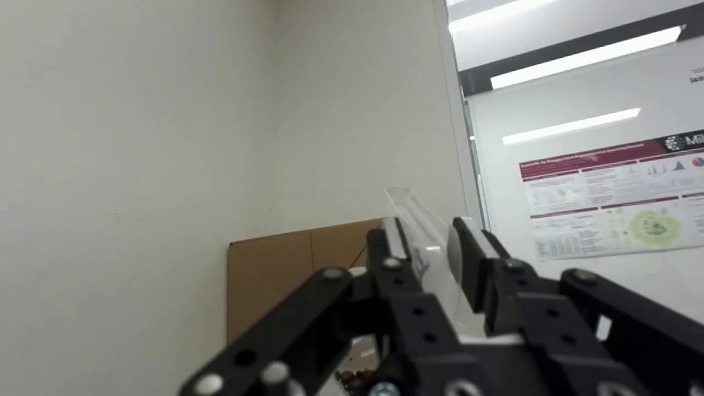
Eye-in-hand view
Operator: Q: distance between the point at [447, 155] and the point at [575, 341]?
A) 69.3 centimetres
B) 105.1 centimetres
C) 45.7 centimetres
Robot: B
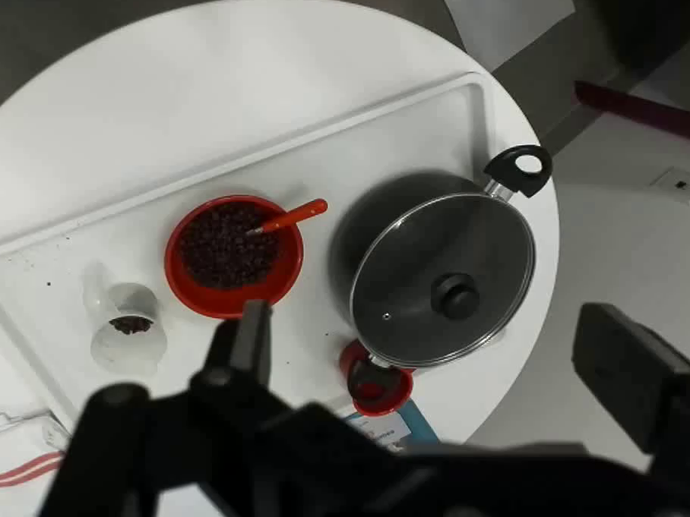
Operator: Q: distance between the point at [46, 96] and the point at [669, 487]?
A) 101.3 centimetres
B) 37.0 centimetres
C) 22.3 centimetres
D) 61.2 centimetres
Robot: D
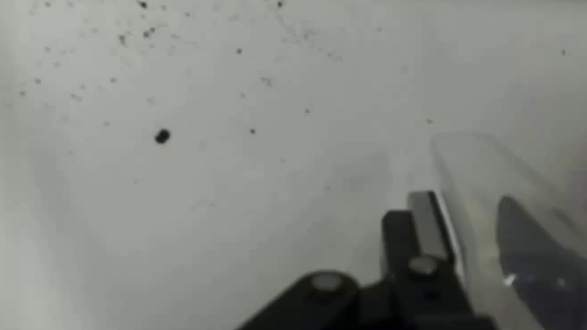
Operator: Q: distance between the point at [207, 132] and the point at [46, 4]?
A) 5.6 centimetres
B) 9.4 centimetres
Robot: A
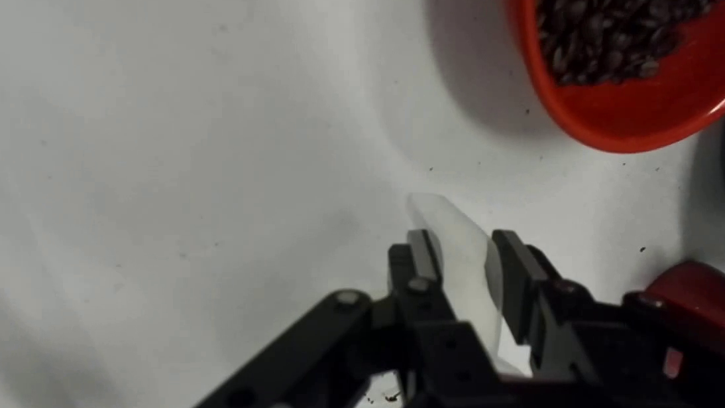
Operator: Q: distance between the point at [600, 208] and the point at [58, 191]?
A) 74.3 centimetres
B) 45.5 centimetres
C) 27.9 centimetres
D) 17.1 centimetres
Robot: C
